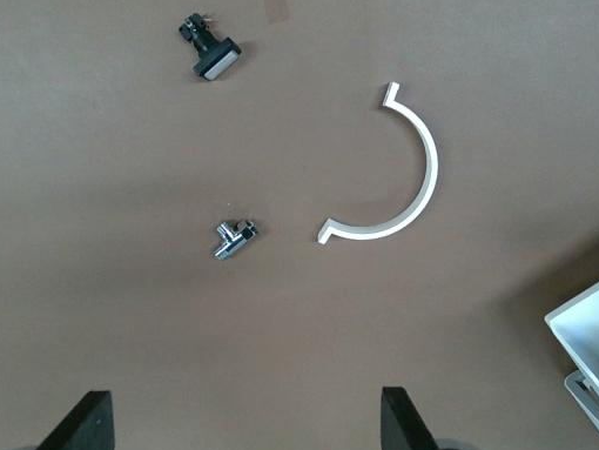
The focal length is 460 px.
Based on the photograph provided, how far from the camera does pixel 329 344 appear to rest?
0.592 m

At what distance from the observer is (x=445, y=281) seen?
0.562 m

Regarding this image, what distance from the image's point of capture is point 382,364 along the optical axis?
0.597 m

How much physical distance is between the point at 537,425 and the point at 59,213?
68.1 cm

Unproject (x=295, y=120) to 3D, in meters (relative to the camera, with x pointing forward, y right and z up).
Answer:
(0.516, -0.005, 0.118)

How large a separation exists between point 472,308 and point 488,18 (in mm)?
332

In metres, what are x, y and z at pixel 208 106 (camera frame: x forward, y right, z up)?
(0.515, -0.104, 0.135)

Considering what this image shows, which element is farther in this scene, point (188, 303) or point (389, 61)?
point (188, 303)

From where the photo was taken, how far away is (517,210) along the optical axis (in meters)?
0.536

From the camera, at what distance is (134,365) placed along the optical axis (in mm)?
611

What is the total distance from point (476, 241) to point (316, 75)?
0.880 ft

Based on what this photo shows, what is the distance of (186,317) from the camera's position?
0.588 meters

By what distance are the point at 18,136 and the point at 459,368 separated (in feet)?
2.040

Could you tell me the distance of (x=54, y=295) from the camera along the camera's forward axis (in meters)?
0.586

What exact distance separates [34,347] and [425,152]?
57.3cm

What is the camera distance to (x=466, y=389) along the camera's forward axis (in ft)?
1.976

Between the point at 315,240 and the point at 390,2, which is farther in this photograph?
the point at 315,240

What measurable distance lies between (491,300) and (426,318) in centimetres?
8.1

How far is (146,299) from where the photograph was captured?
0.583m

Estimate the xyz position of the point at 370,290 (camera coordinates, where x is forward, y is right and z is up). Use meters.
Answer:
(0.569, 0.088, -0.082)

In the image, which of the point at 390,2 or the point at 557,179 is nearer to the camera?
the point at 390,2
